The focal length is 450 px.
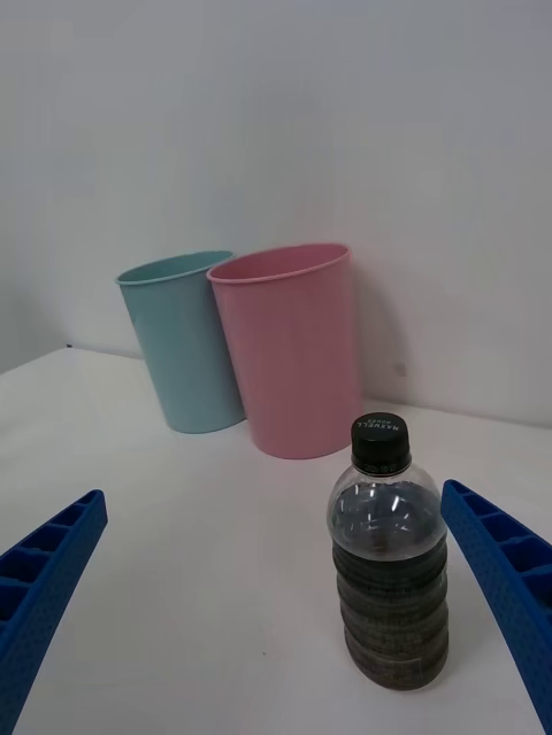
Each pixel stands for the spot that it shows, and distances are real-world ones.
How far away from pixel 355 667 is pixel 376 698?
23mm

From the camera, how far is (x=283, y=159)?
0.550 metres

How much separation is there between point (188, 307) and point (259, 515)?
0.256 meters

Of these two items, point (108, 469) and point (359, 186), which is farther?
point (108, 469)

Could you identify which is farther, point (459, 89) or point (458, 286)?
point (458, 286)

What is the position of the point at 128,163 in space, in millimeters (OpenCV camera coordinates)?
(-227, -329, 711)

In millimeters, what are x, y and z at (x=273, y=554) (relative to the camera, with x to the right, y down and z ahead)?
(2, 166, 409)

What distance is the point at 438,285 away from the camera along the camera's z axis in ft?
1.668

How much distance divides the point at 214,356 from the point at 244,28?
382mm

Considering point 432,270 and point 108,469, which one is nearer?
point 432,270

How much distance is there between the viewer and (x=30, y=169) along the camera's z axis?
0.876 metres

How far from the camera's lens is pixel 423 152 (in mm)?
458

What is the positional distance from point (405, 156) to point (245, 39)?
23.5 centimetres

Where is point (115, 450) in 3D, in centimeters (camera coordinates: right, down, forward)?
(-21.5, 11.1, 62.5)

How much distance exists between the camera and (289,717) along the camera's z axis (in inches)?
11.19

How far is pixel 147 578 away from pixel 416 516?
0.276 metres

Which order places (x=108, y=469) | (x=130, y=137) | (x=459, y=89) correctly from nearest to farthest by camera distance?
(x=459, y=89)
(x=108, y=469)
(x=130, y=137)

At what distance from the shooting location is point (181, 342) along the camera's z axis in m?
0.566

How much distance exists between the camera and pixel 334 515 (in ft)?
0.849

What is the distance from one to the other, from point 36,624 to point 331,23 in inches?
21.92

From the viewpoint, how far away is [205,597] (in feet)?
1.240

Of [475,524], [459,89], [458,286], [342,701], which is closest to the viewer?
[475,524]

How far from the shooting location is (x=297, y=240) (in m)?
0.588
